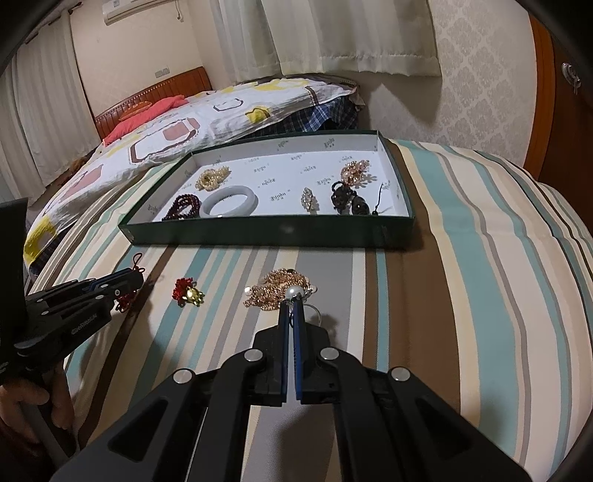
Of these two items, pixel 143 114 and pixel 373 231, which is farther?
pixel 143 114

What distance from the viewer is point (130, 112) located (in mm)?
1466

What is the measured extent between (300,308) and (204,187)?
0.26 m

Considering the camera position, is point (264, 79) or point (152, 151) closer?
point (152, 151)

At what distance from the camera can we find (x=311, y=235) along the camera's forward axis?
185 mm

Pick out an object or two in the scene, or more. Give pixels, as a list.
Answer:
- pearl ring (294,294)

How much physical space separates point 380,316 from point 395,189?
0.14 m

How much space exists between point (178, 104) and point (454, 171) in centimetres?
223.2

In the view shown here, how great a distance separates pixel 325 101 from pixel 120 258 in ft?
2.78

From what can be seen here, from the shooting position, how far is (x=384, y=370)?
0.12 m

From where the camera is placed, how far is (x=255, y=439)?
10.0 centimetres

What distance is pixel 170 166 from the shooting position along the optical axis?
17.55 inches

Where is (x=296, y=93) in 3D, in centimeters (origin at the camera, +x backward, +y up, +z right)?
(-69.3, 59.8, 2.8)

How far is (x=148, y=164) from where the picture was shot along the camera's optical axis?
1.786 feet

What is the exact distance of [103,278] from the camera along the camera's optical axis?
0.16m

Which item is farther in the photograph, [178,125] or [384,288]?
[178,125]

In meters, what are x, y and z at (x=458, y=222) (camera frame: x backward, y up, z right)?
(-0.181, 0.032, 0.171)

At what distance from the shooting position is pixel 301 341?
8.6cm
